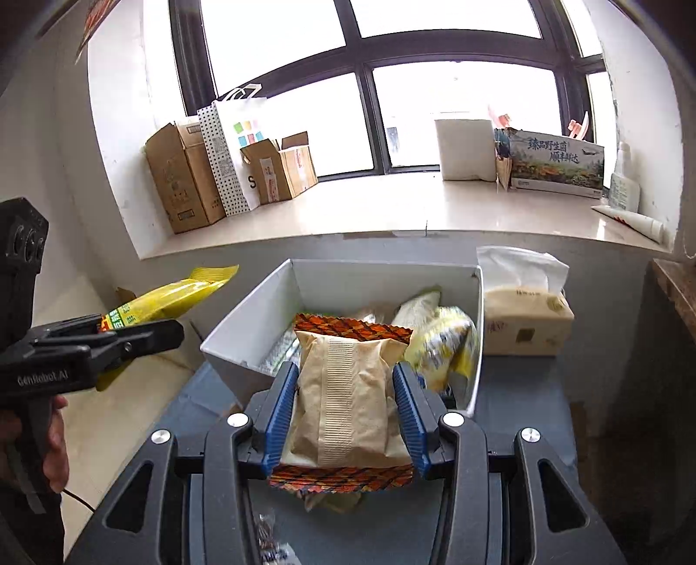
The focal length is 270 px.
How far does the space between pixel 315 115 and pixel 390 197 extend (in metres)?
0.559

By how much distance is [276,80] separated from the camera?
0.738m

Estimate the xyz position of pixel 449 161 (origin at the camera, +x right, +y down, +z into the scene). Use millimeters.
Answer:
(289, -381, 619)

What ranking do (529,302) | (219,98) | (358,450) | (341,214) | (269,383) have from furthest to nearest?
(219,98) > (341,214) > (529,302) > (269,383) > (358,450)

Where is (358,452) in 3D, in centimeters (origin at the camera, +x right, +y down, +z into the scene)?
(0.6, 5.9, 9.3)

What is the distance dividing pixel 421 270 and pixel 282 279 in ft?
0.680

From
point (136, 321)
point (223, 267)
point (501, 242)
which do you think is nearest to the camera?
point (136, 321)

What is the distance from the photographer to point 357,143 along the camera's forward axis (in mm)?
853

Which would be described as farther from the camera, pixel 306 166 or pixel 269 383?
pixel 306 166

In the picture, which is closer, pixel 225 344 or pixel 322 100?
pixel 225 344

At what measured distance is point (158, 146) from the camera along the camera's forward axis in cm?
63.3

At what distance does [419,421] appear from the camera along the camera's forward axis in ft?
0.254

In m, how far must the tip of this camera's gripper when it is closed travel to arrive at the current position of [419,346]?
0.111

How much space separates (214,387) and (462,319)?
37.2cm

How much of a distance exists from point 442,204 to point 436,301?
0.867 feet

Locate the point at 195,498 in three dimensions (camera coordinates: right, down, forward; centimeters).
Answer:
(-18.0, 24.2, 22.2)

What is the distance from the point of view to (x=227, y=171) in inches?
28.36

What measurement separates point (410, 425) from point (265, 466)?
0.049 m

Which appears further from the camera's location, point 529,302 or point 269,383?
point 529,302

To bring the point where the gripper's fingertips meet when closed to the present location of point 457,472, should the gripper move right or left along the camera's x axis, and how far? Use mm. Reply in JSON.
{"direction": "right", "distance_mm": 28}

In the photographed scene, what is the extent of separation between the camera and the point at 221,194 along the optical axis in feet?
2.544

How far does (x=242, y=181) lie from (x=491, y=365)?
820mm

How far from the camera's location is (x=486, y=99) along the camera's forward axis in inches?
23.63

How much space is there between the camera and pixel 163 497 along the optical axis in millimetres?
41

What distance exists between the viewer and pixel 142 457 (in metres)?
0.050

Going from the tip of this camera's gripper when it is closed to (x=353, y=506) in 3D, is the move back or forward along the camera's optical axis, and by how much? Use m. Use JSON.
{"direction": "forward", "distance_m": 0.080}

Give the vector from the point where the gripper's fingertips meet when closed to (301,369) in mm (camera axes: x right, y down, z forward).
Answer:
(-20, -5, -11)
